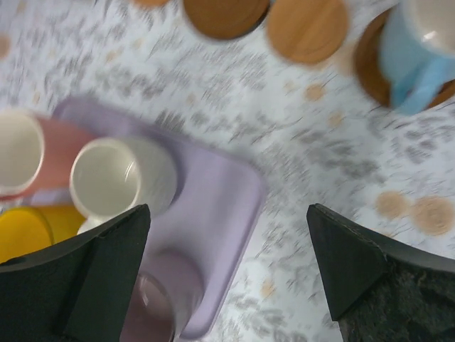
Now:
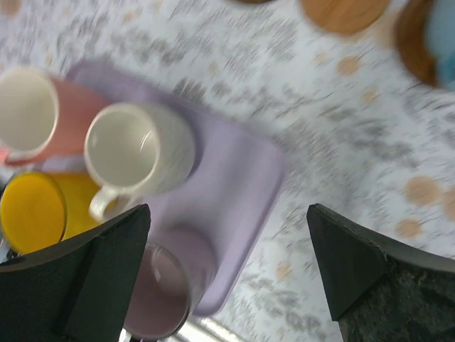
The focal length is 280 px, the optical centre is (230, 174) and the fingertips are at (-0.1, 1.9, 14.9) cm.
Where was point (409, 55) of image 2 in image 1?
[369, 81]
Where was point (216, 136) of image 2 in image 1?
[197, 163]
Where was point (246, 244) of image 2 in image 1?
[231, 263]
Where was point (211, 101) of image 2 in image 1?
[190, 130]
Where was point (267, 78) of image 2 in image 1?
[242, 107]
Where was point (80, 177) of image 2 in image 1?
[67, 209]
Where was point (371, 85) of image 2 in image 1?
[336, 109]
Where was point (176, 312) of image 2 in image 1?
[163, 336]
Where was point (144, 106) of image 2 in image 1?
[126, 140]
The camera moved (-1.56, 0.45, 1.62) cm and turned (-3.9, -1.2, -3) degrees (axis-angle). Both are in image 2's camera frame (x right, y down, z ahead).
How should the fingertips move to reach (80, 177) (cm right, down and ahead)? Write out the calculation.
In image 1: (67, 209)
Lens distortion: small
Without the rotation = (67, 209) rotated by (3.9, 1.2, 3) degrees = (74, 181)
Shift in x = 74 − 80 = -6 px, too small to triangulate
Estimated depth ≈ 30.8 cm
Right of the camera = (x − centre x) × depth ÷ focal length = (80 − 230) × 30.8 ÷ 280 = -16.5 cm
Down from the camera = (y − centre y) × depth ÷ focal length = (177 − 174) × 30.8 ÷ 280 = 0.3 cm
From the fingertips = (right, down, depth) − fingertips = (-16.5, 0.3, 30.8) − (-0.1, 1.9, 14.9) = (-16.4, -1.6, 15.9) cm
Between the fingers? no
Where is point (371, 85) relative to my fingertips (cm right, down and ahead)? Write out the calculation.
In image 1: (336, 109)
Lens distortion: small, but the parallax is too slight for a reliable depth
Estimated depth ≈ 27.7 cm
Right of the camera ≈ 14.2 cm
Down from the camera ≈ -8.9 cm
From the fingertips = (right, down, depth) − fingertips = (14.2, -8.9, 27.7) − (-0.1, 1.9, 14.9) = (14.3, -10.8, 12.8) cm
Between the fingers? no
